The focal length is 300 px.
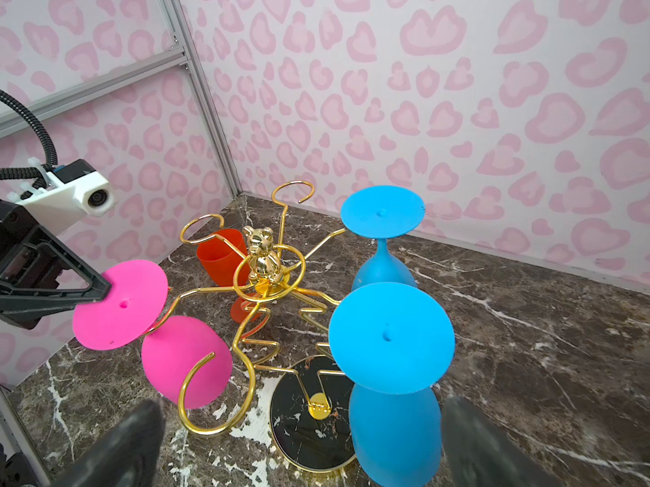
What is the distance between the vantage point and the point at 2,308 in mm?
213

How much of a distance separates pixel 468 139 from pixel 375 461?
523mm

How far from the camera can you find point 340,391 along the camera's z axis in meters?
0.465

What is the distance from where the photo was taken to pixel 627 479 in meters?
0.379

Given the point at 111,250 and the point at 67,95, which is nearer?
the point at 67,95

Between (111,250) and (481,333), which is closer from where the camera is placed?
(481,333)

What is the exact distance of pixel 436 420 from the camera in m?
0.240

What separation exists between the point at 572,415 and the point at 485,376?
0.334 feet

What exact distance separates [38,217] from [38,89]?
18.97 inches

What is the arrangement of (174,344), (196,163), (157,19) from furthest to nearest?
1. (196,163)
2. (157,19)
3. (174,344)

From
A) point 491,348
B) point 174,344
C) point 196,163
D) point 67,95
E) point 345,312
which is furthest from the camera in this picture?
point 196,163

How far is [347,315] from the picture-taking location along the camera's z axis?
210 mm

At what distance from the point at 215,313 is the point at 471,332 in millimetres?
485

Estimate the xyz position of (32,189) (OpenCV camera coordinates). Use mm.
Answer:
(-274, -48, 260)

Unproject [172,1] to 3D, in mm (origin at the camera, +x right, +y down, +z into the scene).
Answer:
(-362, -535, 686)

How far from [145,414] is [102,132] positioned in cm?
78.0

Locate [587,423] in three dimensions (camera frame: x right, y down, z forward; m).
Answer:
(0.334, 0.216, 0.421)

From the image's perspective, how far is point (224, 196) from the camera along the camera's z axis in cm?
99.5

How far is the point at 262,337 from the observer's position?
0.573 meters

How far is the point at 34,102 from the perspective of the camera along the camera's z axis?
1.730 ft

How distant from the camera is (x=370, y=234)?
0.873 ft

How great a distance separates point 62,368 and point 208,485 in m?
0.415

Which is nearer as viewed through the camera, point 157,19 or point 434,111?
point 434,111
